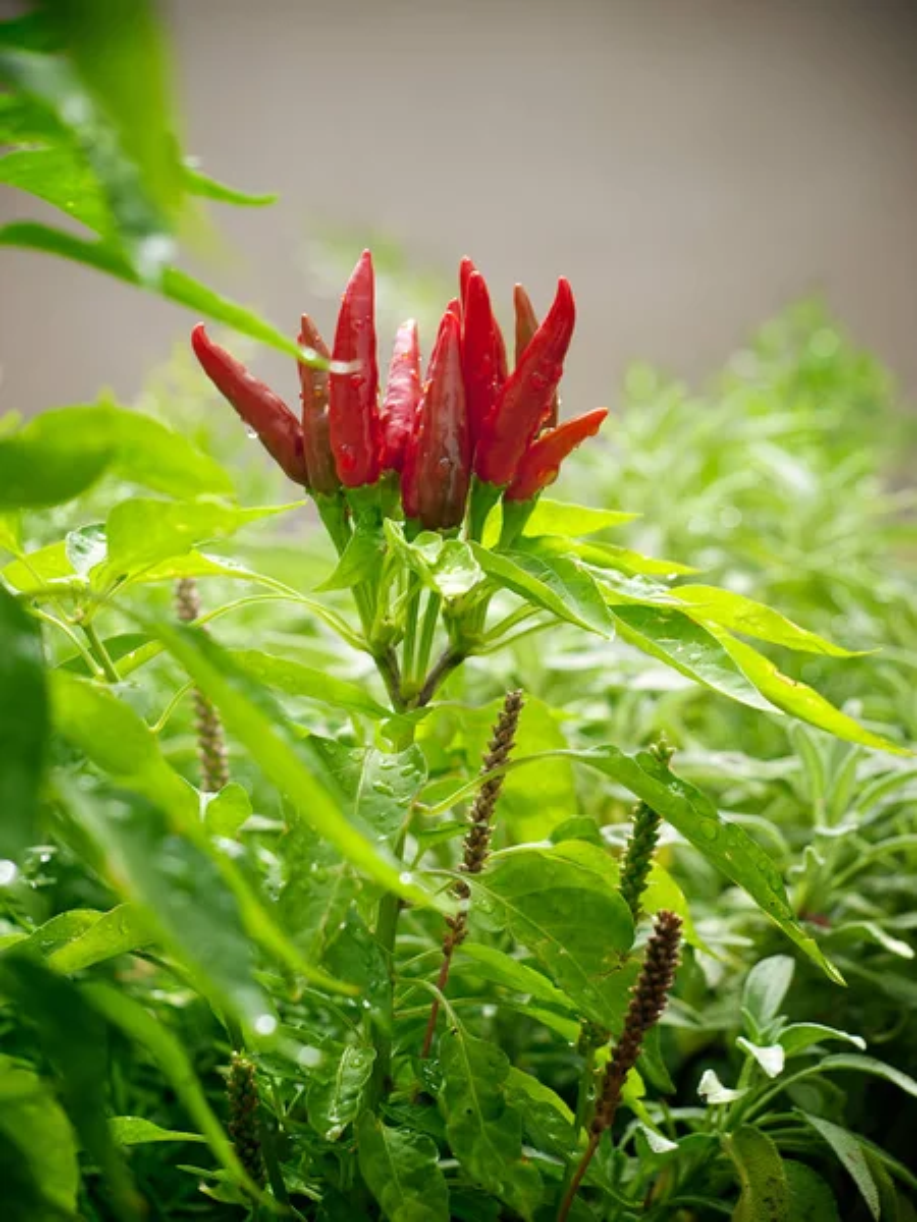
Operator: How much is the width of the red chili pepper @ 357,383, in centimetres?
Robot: 1.0
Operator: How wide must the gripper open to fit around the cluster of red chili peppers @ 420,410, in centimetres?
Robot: 8.4
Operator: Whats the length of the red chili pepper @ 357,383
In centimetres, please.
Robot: 5.3
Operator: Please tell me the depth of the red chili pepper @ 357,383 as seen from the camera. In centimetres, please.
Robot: 38.4
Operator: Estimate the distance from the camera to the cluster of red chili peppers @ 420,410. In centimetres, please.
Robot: 40.1
